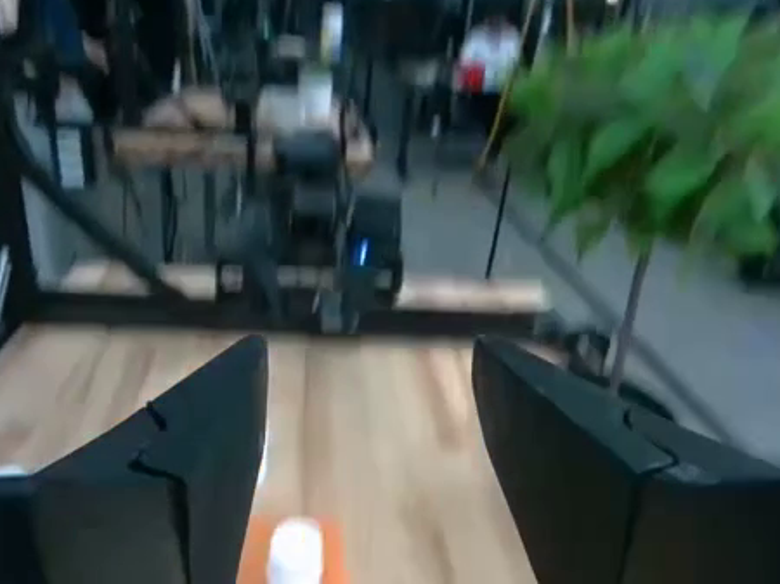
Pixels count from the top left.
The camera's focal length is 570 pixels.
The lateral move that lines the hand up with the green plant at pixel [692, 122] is 8 inches to the right.
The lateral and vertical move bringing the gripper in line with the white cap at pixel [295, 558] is 1 inch to the left and 10 inches down.
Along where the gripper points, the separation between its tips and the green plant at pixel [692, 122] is 10 inches.
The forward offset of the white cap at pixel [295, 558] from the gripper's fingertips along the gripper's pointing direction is 8 inches.
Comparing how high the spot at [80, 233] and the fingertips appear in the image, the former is higher.
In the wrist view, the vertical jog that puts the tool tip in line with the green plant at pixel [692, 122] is 1 inch up.
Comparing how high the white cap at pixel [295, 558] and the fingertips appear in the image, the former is lower.
